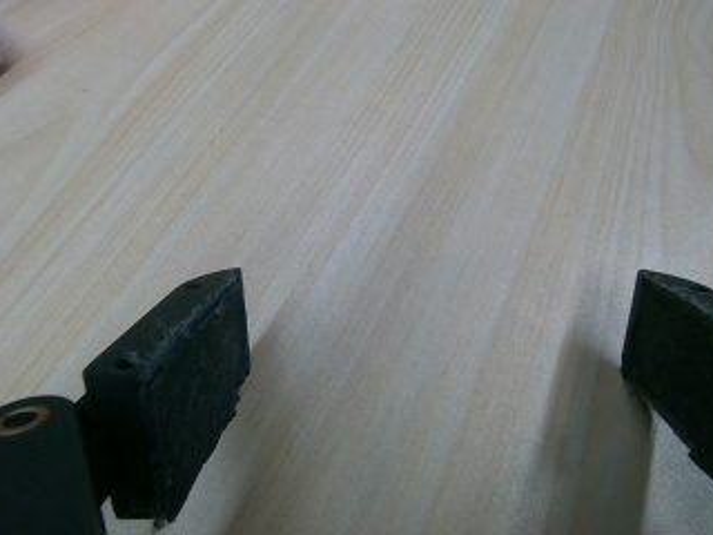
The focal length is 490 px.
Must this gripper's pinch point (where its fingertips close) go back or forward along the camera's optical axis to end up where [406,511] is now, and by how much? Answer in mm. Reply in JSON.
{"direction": "back", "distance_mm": 19}

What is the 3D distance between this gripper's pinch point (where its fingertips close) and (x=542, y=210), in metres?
0.038

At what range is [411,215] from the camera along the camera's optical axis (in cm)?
12.4

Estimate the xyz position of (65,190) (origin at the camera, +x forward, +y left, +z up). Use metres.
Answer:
(0.133, 0.076, 0.020)

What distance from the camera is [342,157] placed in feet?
0.437

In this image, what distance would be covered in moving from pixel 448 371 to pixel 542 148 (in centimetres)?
6.9

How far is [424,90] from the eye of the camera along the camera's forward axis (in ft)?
0.469

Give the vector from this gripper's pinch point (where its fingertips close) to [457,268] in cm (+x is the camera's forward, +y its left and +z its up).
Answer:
(0.3, -0.6, 0.7)

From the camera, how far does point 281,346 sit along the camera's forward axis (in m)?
0.110

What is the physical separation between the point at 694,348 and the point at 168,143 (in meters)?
0.133

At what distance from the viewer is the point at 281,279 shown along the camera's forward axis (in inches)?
4.63

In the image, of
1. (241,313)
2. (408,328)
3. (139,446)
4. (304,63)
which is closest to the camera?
(139,446)

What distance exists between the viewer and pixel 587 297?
11.0cm

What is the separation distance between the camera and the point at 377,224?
0.123 meters

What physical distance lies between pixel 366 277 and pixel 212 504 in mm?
57

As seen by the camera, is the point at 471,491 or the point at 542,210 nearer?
the point at 471,491

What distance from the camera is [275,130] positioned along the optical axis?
5.47 inches

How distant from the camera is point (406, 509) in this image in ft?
0.306

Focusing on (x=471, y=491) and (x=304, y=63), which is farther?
(x=304, y=63)

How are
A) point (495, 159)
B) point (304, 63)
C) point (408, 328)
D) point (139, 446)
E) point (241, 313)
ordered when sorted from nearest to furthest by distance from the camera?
point (139, 446) → point (241, 313) → point (408, 328) → point (495, 159) → point (304, 63)

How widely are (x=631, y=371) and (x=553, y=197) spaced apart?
0.158 ft

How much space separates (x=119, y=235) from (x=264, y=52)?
7.2cm

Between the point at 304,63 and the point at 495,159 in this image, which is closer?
the point at 495,159

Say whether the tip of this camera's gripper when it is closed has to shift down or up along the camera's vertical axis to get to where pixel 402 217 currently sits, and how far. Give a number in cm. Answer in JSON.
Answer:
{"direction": "up", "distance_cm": 2.0}

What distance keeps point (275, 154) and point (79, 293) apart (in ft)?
0.194

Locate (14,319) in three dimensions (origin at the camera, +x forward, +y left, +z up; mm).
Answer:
(117, 78, -12)

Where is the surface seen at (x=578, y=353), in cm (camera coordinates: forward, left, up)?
(10.4, -5.0, -1.9)
